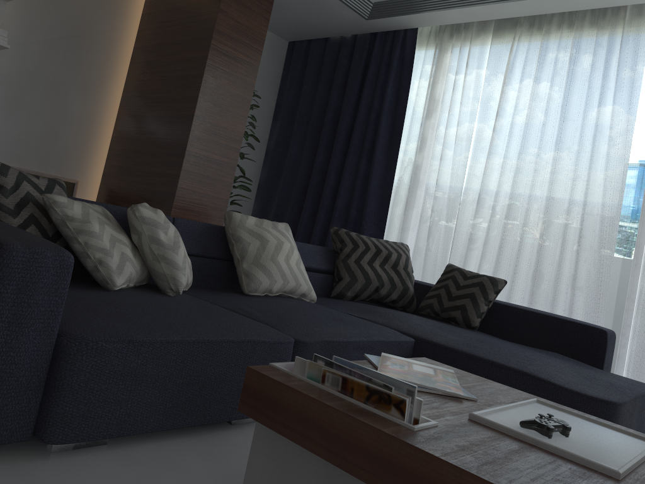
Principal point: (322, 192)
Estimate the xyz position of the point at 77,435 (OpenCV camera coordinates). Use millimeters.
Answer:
(-605, 602, 1376)

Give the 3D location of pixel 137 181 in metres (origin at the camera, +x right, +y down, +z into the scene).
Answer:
(-1.35, -0.08, 4.05)

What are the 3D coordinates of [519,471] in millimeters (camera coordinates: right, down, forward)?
(334, 473, 943)

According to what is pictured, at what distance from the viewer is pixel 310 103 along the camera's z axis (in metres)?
5.41

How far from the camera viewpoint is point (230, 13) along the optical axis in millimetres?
3895

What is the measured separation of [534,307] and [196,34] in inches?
118

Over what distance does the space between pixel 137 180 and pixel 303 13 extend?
6.85 ft

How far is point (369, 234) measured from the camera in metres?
4.65

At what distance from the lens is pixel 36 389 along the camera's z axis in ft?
4.39

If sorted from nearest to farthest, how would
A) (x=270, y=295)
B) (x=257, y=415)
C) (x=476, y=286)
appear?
(x=257, y=415) → (x=270, y=295) → (x=476, y=286)

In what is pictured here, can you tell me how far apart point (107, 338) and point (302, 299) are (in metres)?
1.52

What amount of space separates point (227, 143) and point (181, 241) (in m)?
1.78

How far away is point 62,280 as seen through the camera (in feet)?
4.46

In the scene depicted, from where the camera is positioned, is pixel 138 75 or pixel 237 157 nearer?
pixel 237 157

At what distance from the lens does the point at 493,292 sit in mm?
3215

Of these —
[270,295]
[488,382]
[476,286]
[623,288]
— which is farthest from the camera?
[623,288]

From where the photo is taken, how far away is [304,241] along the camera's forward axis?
510 centimetres

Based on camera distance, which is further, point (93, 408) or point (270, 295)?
point (270, 295)

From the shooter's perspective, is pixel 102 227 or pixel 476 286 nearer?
pixel 102 227

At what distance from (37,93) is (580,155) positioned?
3.88 meters

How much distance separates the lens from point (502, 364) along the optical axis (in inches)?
91.9

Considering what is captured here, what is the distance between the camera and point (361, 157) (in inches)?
190

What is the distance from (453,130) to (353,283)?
5.66 feet
